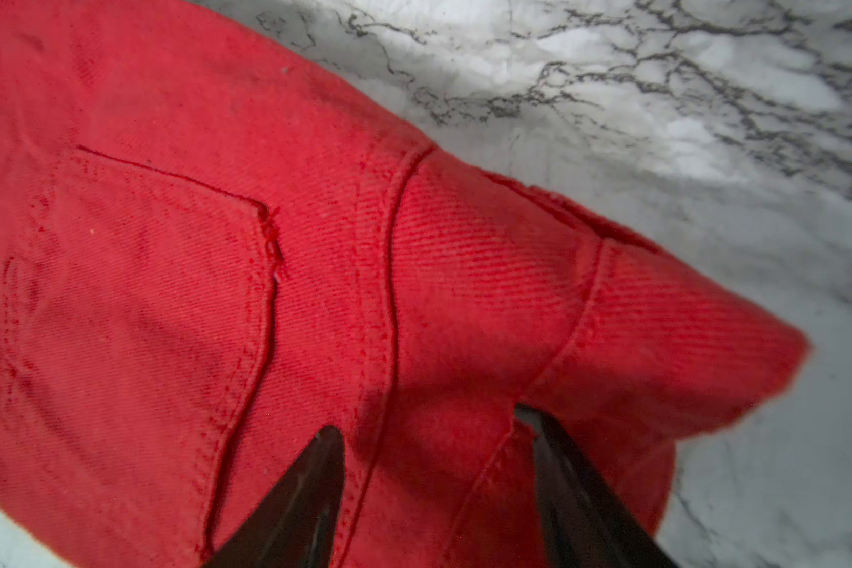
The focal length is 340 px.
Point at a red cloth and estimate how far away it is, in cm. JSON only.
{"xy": [240, 270], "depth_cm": 10.2}
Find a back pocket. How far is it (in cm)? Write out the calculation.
Position in the image: (138, 302)
Edges: (75, 507), (178, 176)
Size in the image = √((178 - 75)² + (507 - 176)²) = 347 px
True size ≈ 11.8 cm
Distance = focal length × true size / size in the image = 340 × 11.8 / 347 = 11.6 cm
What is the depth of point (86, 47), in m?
0.120
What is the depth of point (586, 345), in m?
0.076
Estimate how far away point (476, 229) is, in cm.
8.1
